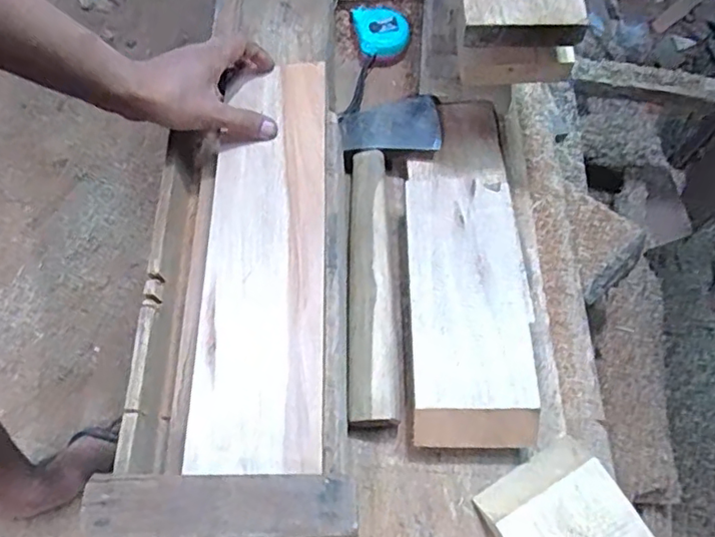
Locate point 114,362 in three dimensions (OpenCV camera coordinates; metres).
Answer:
(-0.498, 0.192, 1.226)

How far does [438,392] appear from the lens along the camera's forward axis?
1.658ft

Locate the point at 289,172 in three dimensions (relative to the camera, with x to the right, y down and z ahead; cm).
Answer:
(-6.4, -9.0, 56.3)

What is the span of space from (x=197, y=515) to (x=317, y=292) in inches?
7.54

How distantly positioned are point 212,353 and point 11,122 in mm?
1317

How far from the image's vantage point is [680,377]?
144.8cm

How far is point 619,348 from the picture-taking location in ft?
3.408

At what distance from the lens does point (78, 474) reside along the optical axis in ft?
3.588

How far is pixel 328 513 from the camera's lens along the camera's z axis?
407 mm

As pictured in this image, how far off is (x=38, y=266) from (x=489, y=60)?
112.4cm

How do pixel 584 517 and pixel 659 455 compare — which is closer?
pixel 584 517

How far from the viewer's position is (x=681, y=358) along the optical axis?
146.7 centimetres

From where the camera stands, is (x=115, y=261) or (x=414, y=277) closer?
(x=414, y=277)

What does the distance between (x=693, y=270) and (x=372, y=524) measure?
4.487ft

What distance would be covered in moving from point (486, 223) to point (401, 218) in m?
0.102

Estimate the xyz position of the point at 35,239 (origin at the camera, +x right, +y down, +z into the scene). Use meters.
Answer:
(-0.727, -0.064, 1.349)

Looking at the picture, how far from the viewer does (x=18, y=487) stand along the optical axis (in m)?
1.004

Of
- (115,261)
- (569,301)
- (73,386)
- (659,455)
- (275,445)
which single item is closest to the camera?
(275,445)

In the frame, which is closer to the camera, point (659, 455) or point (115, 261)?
point (659, 455)

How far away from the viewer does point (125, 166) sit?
142.8cm

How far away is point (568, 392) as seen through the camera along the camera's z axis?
58.0 cm

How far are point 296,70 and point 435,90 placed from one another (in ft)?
0.558

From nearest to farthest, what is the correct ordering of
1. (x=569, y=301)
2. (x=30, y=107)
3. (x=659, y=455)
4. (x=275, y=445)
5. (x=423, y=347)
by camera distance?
(x=275, y=445) < (x=423, y=347) < (x=569, y=301) < (x=659, y=455) < (x=30, y=107)
